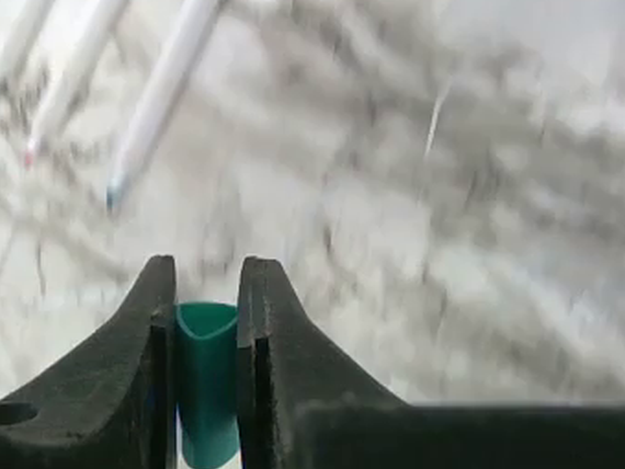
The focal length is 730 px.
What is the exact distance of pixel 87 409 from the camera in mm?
74

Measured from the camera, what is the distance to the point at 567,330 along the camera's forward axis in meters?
0.241

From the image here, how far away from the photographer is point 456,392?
0.841 feet

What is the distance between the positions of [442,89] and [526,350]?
0.300 feet

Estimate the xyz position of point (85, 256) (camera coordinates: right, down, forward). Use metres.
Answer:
(-0.102, 0.010, 0.320)

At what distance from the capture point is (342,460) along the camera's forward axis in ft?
0.124

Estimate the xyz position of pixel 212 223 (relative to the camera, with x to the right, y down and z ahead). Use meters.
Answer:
(-0.041, -0.005, 0.292)

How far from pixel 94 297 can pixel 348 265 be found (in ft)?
0.400

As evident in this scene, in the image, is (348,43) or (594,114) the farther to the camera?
(348,43)

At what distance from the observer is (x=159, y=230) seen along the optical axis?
303mm

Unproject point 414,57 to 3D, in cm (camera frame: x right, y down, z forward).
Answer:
(3.6, -6.2, 25.5)

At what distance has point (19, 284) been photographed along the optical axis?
0.337 meters

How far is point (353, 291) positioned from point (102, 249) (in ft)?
0.388

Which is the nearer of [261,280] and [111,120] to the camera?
[261,280]

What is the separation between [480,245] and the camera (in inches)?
9.85

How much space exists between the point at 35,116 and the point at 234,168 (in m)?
0.106

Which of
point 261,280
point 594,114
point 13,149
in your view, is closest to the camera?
point 261,280

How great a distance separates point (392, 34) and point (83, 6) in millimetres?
146

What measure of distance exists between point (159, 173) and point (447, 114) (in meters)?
0.123

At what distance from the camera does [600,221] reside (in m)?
0.235

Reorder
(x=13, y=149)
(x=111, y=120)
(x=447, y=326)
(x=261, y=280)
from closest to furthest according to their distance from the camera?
(x=261, y=280), (x=447, y=326), (x=111, y=120), (x=13, y=149)

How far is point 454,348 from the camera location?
10.07 inches
